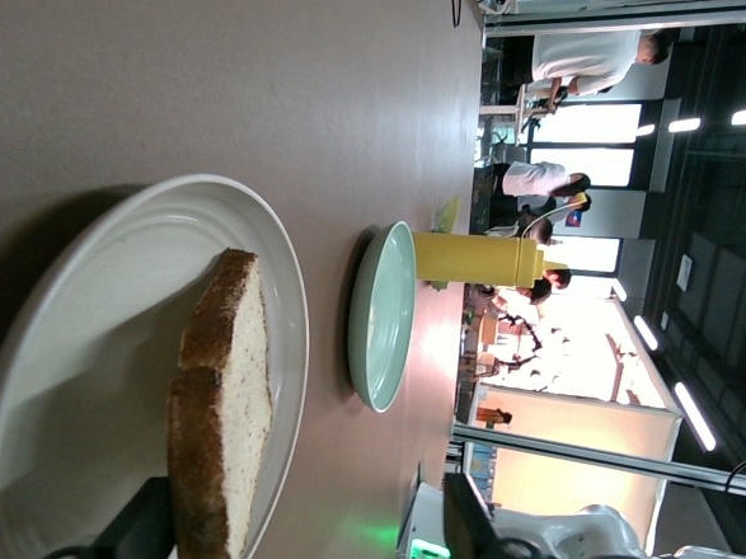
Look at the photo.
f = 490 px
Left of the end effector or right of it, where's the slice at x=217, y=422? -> left
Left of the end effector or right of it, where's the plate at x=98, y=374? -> left
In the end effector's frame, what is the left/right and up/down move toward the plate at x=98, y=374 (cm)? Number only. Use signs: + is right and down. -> -7.8, -3.5
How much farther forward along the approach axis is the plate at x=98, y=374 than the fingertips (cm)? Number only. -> 1.5
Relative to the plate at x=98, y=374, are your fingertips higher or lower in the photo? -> lower
